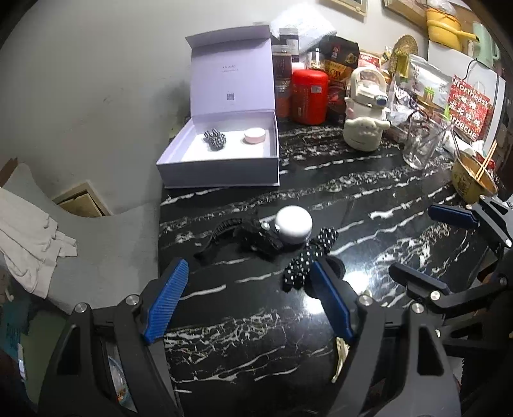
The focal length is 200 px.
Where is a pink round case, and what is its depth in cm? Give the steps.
Pixel: (255, 135)
Edge pixels: (243, 136), (265, 136)
Size in pixels = 265 - 243 = 22 px
Physical size ≈ 5.0 cm
Distance = focal length × physical size / size in pixels = 200 × 5.0 / 22 = 45.5 cm
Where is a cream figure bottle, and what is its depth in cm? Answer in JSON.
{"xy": [365, 122], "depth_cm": 32.9}
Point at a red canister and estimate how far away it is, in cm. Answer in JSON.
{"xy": [309, 96], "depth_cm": 44.2}
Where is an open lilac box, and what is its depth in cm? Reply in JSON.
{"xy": [221, 167], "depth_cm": 32.6}
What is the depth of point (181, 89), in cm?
54.3
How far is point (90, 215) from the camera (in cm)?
71.4
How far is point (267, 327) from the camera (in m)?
0.189
